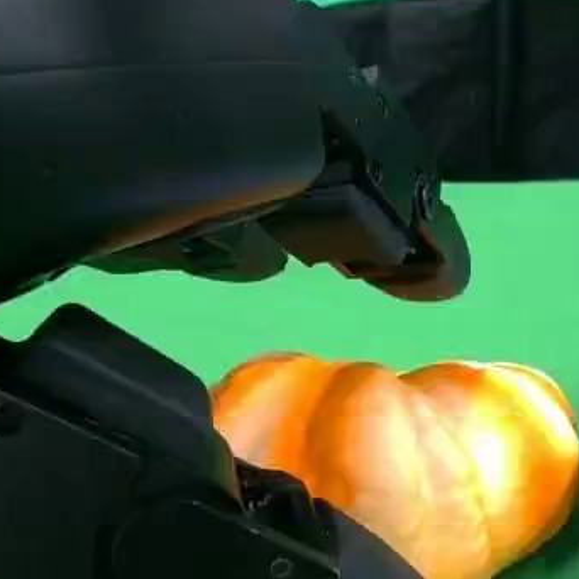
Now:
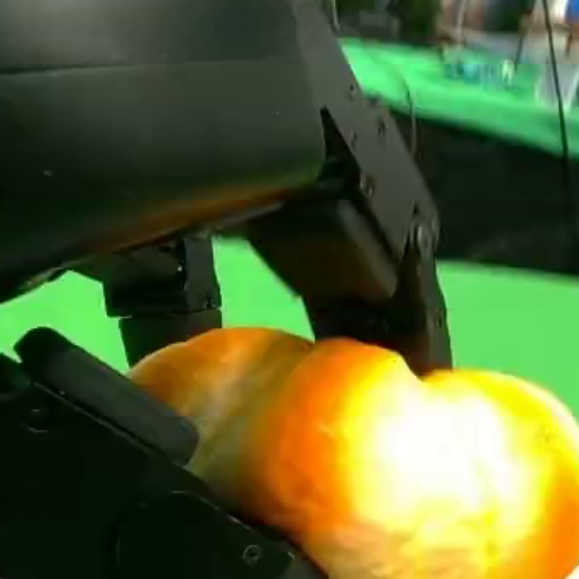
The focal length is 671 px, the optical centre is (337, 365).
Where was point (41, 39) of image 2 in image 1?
on the gripper
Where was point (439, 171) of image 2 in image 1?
out of view
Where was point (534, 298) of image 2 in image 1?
out of view
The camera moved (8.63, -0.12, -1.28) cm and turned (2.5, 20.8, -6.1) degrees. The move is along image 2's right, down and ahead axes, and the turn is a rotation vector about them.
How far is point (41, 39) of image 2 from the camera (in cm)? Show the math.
Match in image 1: it moves with the camera, so can't triangulate
Depth ~ 5.9 cm
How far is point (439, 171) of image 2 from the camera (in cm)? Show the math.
Match in image 1: out of view, so can't triangulate
Depth ~ 79.0 cm
